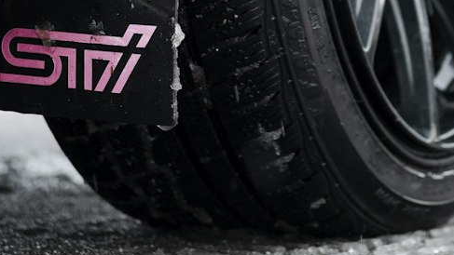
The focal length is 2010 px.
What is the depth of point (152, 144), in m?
1.529
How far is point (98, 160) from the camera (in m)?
1.570
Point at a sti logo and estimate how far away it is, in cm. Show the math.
Pixel: (66, 53)
Endpoints: (4, 59), (139, 55)
Size in the image = sqrt((139 - 4)^2 + (59 - 55)^2) = 135 px
True size: about 9.7 cm
Depth = focal length * true size / size in the image = 2010 * 9.7 / 135 = 144.4 cm
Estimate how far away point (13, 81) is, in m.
1.455
